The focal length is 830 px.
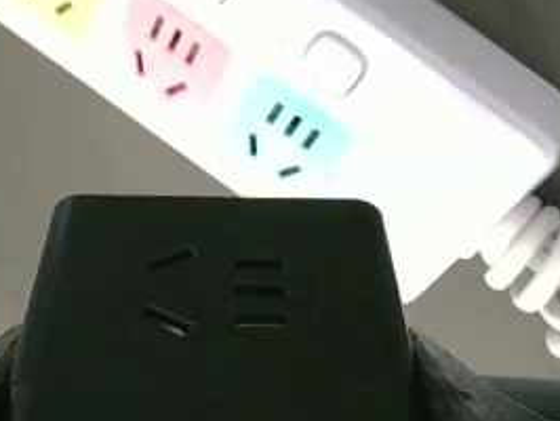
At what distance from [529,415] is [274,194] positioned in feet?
0.519

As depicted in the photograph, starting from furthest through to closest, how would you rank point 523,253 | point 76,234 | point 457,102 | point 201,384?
point 523,253 → point 457,102 → point 76,234 → point 201,384

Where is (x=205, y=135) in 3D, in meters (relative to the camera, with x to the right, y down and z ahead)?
(-0.023, -0.023, 0.252)

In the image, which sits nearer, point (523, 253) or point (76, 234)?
point (76, 234)

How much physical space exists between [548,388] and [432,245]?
9.2cm

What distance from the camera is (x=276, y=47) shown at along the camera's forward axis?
22.3cm

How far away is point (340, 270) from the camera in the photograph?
0.129 metres

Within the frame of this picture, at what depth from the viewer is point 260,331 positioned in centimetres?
11.9

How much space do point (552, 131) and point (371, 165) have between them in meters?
0.049

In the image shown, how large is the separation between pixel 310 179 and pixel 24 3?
10.3 cm

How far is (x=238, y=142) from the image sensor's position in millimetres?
247

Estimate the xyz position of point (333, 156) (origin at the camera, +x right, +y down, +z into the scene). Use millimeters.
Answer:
(15, -15, 236)

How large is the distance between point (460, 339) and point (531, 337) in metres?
0.026

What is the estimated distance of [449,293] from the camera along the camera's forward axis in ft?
0.943

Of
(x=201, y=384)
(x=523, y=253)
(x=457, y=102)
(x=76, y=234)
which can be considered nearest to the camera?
(x=201, y=384)

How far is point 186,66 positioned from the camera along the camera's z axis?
0.239 metres

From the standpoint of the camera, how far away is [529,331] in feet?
0.929

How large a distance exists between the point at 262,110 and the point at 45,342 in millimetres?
134

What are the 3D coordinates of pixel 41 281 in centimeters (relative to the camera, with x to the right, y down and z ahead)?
(-3.7, 1.1, 12.5)

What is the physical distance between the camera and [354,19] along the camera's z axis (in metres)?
0.209

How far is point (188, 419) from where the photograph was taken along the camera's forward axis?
0.107m

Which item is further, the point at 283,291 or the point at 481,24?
the point at 481,24
